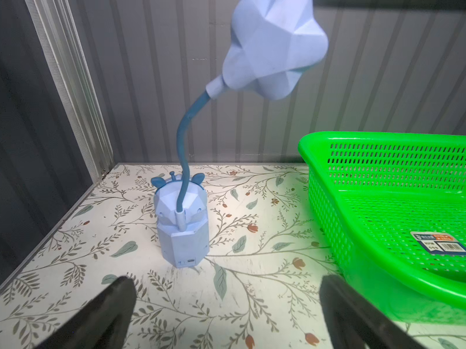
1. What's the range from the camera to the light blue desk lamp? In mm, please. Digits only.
92
